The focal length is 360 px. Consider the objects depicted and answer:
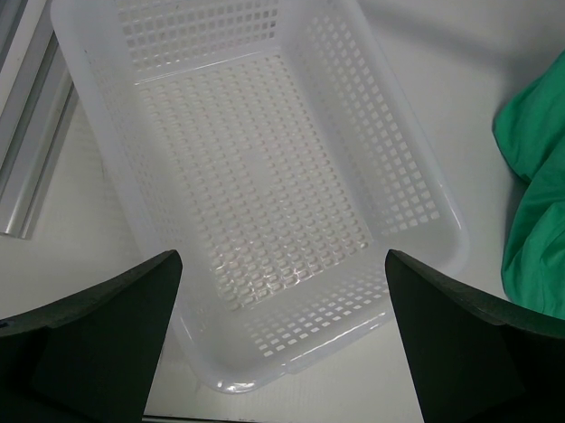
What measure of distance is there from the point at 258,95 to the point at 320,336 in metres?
0.27

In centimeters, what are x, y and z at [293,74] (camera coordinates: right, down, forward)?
(1.3, -16.2, 42.1)

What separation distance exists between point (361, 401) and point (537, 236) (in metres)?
0.29

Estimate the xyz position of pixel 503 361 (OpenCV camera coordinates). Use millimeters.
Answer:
(44, 30, 69)

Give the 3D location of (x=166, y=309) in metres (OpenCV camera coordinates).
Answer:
(-0.044, 0.037, 0.134)

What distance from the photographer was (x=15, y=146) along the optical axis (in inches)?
13.26

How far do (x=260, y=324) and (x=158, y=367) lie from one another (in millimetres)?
109

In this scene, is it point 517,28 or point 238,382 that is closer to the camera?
point 238,382

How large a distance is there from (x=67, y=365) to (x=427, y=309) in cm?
9.5

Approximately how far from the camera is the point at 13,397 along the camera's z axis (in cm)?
6.2

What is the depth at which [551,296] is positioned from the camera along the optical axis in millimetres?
417

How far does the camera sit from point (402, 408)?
1.234ft

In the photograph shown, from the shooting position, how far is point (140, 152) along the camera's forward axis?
0.30 metres

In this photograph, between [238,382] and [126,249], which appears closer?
[238,382]

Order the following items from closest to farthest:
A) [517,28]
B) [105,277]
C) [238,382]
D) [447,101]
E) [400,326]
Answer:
[400,326] → [238,382] → [105,277] → [447,101] → [517,28]

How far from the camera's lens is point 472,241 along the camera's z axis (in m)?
0.44

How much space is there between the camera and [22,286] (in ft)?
1.05

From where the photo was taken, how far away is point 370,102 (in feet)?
1.16

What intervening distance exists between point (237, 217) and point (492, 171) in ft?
1.15

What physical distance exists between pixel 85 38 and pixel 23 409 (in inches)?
12.03

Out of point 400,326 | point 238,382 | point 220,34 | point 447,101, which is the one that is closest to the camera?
point 400,326

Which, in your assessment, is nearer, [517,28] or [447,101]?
[447,101]

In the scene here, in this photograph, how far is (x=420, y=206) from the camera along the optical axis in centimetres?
34.3
